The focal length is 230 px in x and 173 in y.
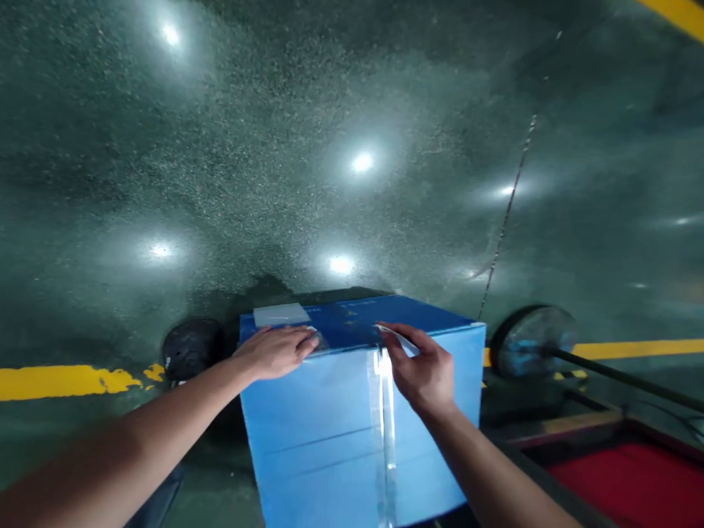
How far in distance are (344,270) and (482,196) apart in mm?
542

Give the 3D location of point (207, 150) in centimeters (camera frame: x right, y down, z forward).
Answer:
(-30.9, -32.6, 45.1)

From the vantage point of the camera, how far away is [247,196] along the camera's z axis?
1.656 feet

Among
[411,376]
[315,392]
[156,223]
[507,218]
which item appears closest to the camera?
[411,376]

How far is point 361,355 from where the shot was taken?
39.3 cm

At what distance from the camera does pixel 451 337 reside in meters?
0.471

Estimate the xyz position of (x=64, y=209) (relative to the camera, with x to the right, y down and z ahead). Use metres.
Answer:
(-0.565, -0.146, 0.356)

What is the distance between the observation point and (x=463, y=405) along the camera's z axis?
0.520m

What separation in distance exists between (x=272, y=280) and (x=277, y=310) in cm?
10.1

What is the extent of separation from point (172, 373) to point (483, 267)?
0.994 metres

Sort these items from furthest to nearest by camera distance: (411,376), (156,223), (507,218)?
1. (507,218)
2. (156,223)
3. (411,376)

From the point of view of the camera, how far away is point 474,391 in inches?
21.10

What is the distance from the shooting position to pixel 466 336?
0.492 m

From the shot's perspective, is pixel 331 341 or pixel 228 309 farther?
pixel 228 309

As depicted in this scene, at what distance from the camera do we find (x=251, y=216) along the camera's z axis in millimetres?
516

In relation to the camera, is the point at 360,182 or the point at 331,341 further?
the point at 360,182

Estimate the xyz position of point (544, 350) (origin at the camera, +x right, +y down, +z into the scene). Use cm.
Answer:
(72.1, 44.7, 107.2)

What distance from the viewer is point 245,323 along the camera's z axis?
0.480 meters

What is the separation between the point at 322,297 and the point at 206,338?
316mm

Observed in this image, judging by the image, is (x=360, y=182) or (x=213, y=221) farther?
(x=360, y=182)

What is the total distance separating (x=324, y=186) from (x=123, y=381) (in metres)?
0.801

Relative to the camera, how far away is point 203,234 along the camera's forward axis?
0.475m

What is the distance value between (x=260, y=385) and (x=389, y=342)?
0.682 feet
